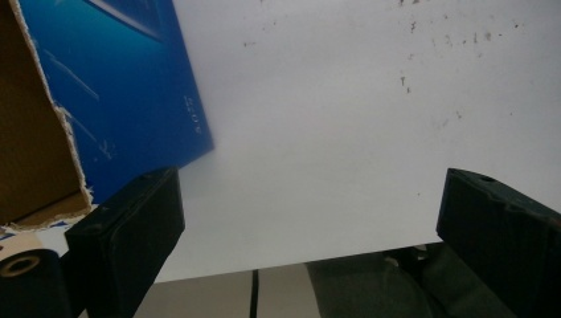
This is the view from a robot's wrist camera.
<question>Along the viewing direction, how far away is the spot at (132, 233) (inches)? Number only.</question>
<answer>2.8</answer>
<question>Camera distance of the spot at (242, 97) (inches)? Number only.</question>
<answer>10.5</answer>
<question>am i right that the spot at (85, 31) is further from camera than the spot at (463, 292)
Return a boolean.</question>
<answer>False</answer>
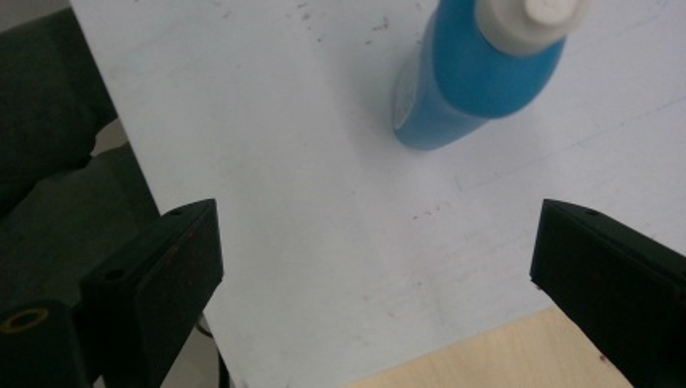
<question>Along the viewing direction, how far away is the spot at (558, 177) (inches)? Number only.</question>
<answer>11.8</answer>
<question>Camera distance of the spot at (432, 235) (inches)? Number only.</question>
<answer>11.9</answer>
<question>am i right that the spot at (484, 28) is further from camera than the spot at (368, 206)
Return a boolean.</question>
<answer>False</answer>
